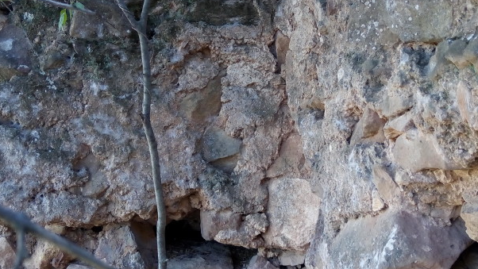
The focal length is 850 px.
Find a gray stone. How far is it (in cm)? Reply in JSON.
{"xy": [396, 251], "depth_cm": 194.1}
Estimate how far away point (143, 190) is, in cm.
268.3
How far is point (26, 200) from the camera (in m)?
2.641
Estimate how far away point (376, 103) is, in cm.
203.7
